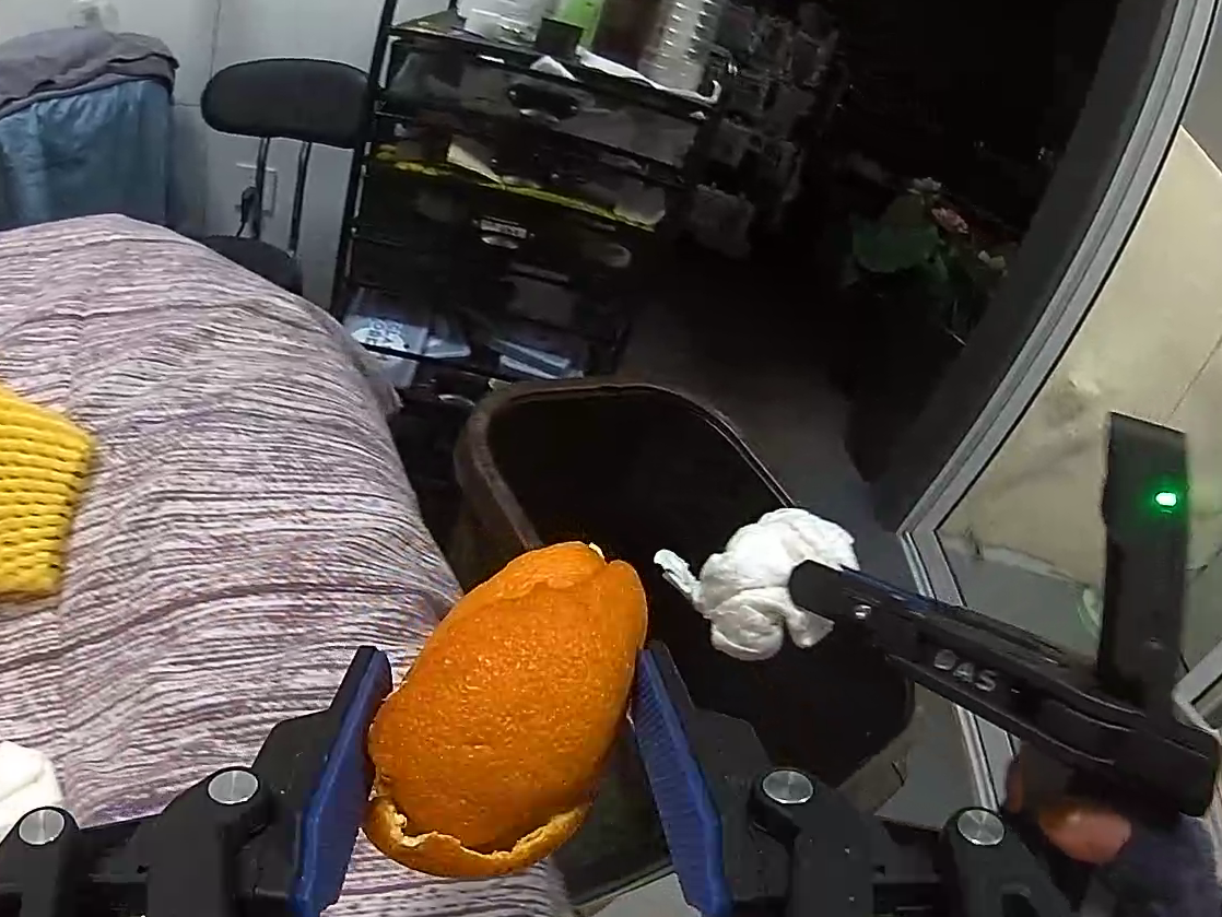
Question: Measuring horizontal pixel position from the image's left edge, is the striped bedcover at (186, 545) farther from that edge than the orange peel at (508, 709)?
Answer: no

Question: If a spotlight sweeping sideways lit the striped bedcover at (186, 545) first and then the orange peel at (508, 709), which way was it moving, right or left?
Answer: right

Question: To stretch a string straight from the camera to one object, which needs the shorter string, the striped bedcover at (186, 545) or the orange peel at (508, 709)?
Answer: the orange peel

